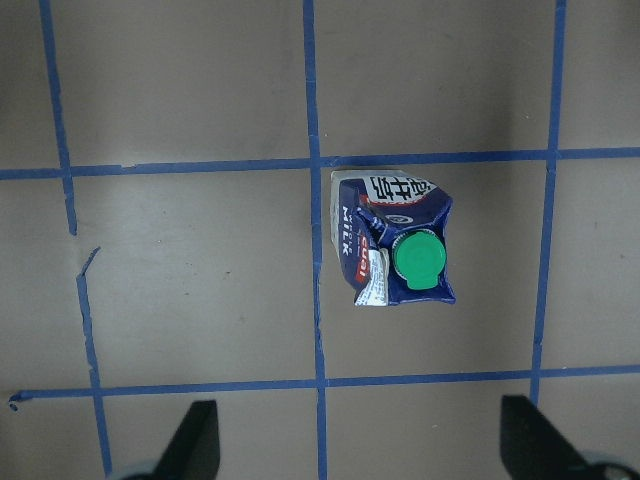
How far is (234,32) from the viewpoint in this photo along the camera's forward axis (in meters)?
0.430

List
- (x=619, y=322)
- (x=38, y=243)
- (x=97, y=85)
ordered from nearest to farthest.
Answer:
(x=97, y=85) → (x=38, y=243) → (x=619, y=322)

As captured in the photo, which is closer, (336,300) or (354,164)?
(354,164)

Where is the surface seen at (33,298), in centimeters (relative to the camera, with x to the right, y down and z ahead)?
(-29.9, 6.1, 48.1)

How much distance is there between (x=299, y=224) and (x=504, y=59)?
25.3 centimetres

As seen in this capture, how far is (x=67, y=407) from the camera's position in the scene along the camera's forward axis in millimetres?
510

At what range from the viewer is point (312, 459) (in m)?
0.533

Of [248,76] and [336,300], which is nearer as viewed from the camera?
[248,76]

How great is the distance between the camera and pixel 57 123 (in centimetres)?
44.3

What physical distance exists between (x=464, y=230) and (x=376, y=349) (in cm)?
15.8

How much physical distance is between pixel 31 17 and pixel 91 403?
0.394m

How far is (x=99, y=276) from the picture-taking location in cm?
47.8

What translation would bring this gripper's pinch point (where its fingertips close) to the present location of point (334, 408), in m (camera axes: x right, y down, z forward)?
(0.002, 0.130, 0.358)

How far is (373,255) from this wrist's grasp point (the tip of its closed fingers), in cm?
12.2

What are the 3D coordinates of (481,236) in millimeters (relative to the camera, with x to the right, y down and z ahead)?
(164, -4, 480)

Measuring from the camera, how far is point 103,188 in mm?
458

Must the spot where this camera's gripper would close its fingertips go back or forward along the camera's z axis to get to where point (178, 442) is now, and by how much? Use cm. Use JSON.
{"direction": "back", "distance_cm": 4.1}

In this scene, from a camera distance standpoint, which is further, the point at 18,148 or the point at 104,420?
the point at 104,420

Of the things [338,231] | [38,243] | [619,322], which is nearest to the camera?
[338,231]

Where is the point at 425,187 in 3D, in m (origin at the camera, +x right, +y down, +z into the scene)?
(0.075, -0.038, 0.338)

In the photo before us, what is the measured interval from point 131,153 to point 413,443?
0.436 m

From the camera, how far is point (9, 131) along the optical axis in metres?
0.443

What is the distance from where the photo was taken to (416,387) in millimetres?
515

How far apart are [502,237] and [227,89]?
312mm

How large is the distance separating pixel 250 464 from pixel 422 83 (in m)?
0.453

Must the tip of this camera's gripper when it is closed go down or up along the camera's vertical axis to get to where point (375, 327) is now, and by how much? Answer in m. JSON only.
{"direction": "down", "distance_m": 0.036}

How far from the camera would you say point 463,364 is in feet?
1.677
